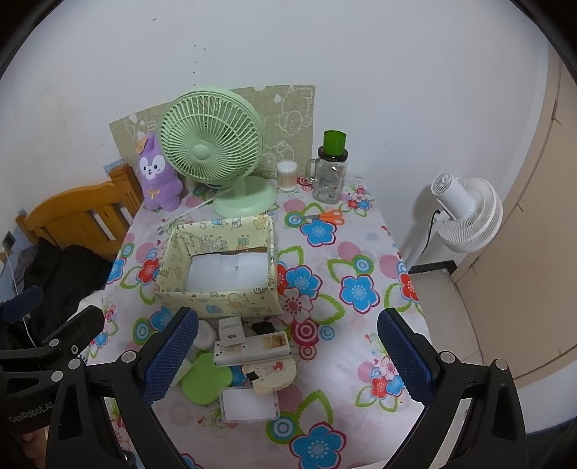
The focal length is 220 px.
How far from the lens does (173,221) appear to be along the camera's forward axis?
0.54 m

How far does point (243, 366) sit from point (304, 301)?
6.31 inches

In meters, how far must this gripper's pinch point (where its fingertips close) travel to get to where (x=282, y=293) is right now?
0.28

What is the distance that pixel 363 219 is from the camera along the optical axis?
0.53 meters

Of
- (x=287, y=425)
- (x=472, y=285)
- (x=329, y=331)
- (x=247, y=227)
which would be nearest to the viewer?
(x=287, y=425)

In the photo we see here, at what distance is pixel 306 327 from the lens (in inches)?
14.34

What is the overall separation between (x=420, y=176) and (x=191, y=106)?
0.76 m

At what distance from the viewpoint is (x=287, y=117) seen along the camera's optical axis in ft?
1.69

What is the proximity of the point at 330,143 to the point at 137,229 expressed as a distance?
56.3cm

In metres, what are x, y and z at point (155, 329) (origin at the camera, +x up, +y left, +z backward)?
(-0.159, 0.255, -0.355)

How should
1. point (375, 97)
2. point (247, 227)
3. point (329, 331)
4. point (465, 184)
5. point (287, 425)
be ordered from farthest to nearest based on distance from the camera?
point (465, 184) → point (375, 97) → point (247, 227) → point (329, 331) → point (287, 425)

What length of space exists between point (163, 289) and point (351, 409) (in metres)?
0.36

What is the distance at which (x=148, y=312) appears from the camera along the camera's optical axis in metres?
0.38

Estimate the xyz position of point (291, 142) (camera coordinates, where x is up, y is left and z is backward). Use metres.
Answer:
(0.293, -0.014, -0.574)

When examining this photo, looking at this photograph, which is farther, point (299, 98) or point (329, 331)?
point (299, 98)

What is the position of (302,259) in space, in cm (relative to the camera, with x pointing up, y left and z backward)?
(-2.6, -3.2, -45.8)

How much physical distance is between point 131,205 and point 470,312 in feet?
6.06

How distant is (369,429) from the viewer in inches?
9.46

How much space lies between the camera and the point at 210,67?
382mm

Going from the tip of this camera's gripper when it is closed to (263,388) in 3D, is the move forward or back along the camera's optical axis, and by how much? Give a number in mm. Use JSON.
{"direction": "forward", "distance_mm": 136}

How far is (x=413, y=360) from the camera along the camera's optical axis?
68mm

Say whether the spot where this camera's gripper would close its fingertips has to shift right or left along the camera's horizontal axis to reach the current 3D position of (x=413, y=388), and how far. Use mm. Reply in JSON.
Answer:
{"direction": "right", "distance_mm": 49}

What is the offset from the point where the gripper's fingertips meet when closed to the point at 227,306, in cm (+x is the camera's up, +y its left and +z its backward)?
(-5.5, 9.3, -19.6)

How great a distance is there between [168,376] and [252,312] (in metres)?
0.28

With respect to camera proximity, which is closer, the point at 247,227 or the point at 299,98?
the point at 247,227

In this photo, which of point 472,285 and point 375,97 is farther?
point 472,285

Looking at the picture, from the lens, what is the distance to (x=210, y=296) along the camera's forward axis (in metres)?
0.30
